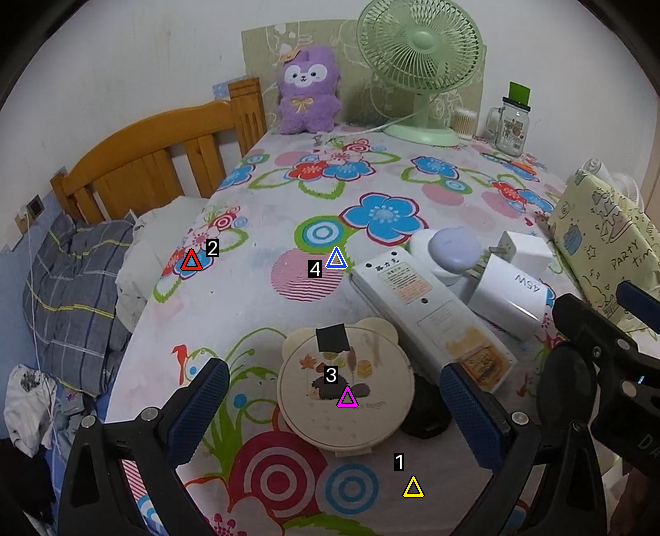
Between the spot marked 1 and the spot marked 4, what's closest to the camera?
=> The spot marked 1
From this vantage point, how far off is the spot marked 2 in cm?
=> 21.4cm
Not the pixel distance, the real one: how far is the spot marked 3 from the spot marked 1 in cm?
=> 6.3cm
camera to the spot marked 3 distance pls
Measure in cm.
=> 12.2cm
